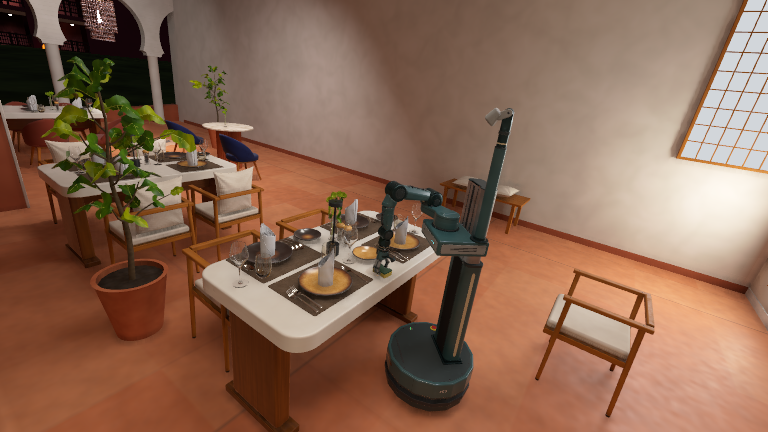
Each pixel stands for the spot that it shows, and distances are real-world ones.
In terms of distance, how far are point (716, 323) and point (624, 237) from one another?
1375mm

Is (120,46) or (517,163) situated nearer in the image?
(517,163)

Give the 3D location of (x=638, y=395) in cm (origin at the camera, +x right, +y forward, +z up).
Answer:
(168.7, 224.0, -119.0)

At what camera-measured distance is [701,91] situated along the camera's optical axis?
3.616m

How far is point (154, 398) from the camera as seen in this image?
183.1 centimetres

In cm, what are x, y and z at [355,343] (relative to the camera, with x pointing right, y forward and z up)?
(-20.1, 238.7, -90.1)

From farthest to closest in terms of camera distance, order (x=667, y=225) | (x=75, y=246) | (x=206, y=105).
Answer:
(x=206, y=105)
(x=667, y=225)
(x=75, y=246)

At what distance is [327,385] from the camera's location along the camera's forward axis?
6.675ft

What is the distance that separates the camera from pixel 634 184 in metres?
4.139

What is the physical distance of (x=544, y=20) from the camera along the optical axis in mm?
4279

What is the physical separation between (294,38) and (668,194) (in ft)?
22.042

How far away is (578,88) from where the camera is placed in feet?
13.910

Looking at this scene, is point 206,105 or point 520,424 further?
point 206,105

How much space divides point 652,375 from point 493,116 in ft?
7.760

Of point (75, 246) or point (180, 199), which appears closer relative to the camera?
point (180, 199)

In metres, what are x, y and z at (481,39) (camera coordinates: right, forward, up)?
(1.373, 4.760, 2.486)

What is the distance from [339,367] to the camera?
217.2 cm

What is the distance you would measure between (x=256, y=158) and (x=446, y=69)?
10.814 ft

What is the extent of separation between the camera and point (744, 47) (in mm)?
3335

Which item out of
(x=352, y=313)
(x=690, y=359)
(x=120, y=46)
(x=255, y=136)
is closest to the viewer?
(x=352, y=313)

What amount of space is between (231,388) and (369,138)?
198.40 inches

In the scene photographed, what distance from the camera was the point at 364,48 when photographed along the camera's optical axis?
5891 mm

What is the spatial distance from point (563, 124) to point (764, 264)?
2571mm
